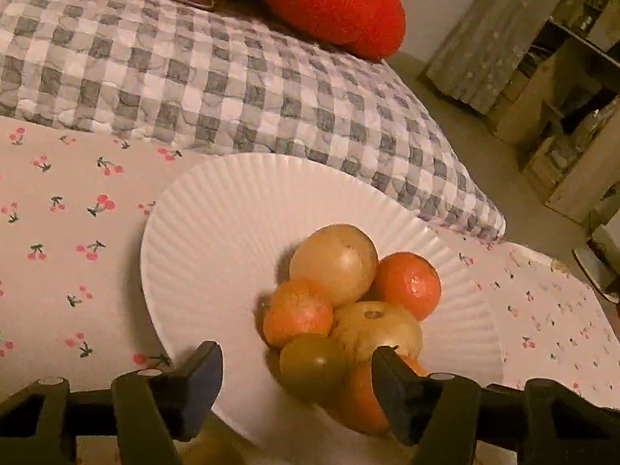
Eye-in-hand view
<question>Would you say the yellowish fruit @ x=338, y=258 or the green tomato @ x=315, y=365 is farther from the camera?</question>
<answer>yellowish fruit</answer>
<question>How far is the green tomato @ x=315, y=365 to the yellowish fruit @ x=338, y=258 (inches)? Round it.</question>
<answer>3</answer>
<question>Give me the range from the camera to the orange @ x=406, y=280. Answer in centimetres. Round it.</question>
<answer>25</answer>
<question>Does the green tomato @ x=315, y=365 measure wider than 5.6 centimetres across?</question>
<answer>no</answer>
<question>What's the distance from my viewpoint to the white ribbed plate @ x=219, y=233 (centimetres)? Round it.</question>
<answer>24</answer>
